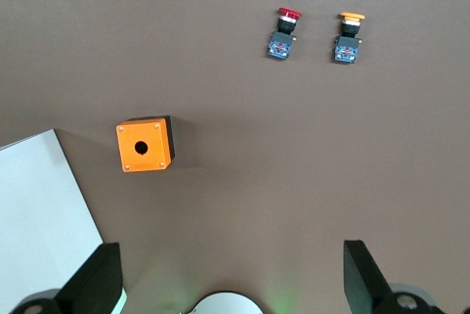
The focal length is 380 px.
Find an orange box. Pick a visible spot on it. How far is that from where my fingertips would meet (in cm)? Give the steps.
Where the fingertips would meet: pixel (232, 248), depth: about 16.4 cm
Orange box: pixel (145, 138), depth: about 59.9 cm
Ahead = object depth - fingertip depth = 59.9 - 16.4 = 43.5 cm
Right of the fingertips: about -16.7 cm
Down from the fingertips: about -1.5 cm
Distance = sqrt(ahead^2 + right^2 + down^2) = sqrt(43.5^2 + (-16.7)^2 + (-1.5)^2) = 46.6 cm
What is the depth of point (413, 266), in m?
0.69
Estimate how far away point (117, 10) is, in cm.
62.7
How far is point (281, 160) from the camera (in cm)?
66.3
